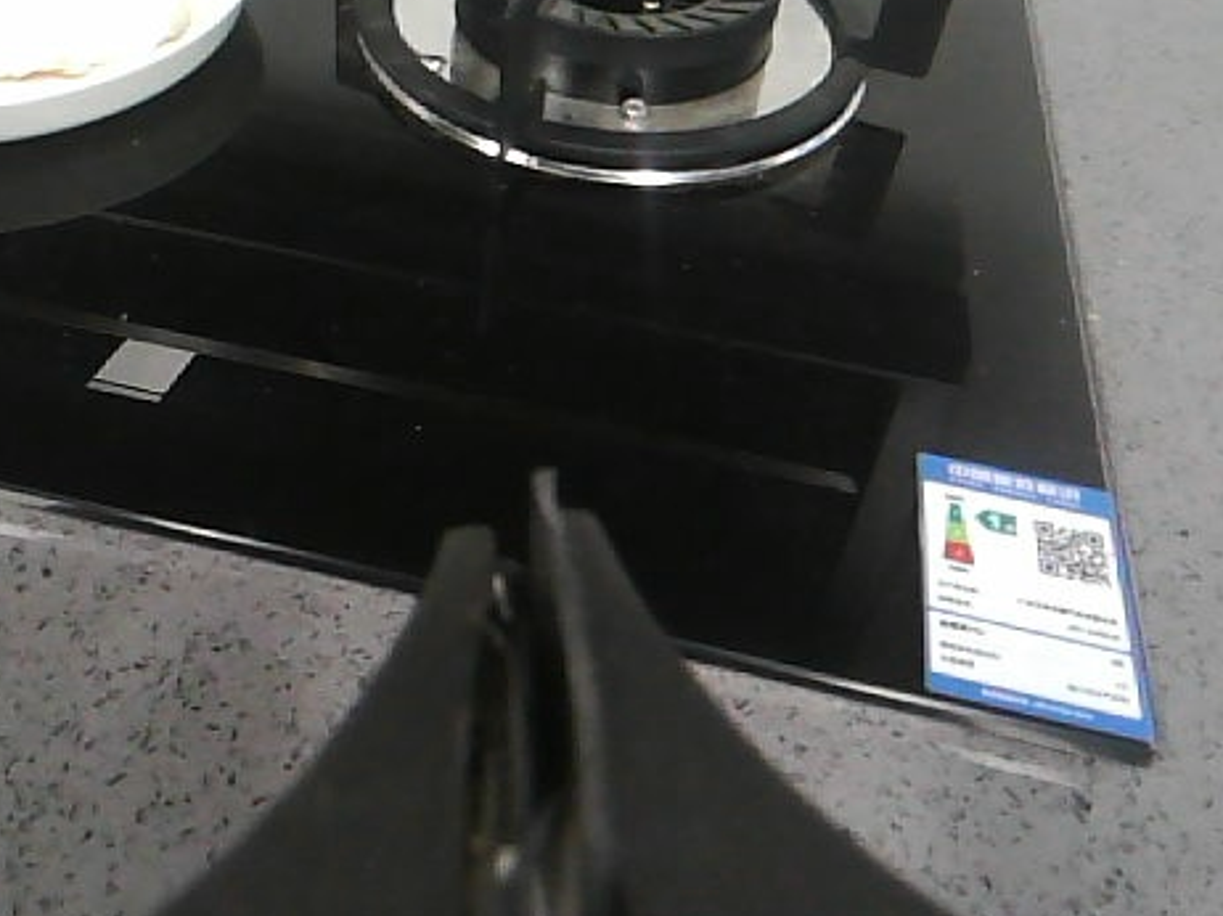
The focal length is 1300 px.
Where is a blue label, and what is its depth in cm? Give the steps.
Position in the image: (1036, 596)
Opposite edges: (921, 607), (1133, 598)
Apparent size = sqrt((1133 - 921)^2 + (607 - 598)^2) = 212 px
Actual size: about 4.8 cm
Depth = focal length * actual size / apparent size = 1300 * 4.8 / 212 = 29.4 cm
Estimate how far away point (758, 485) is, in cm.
30.7
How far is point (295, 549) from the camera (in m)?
0.28
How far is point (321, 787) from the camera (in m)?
0.07
